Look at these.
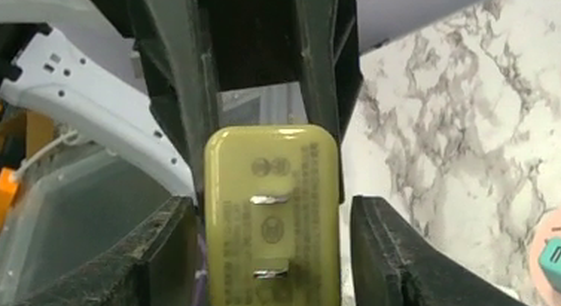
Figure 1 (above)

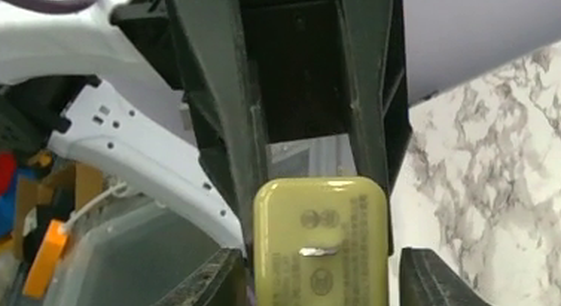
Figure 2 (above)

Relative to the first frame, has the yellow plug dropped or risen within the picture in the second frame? dropped
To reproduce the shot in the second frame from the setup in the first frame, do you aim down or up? up
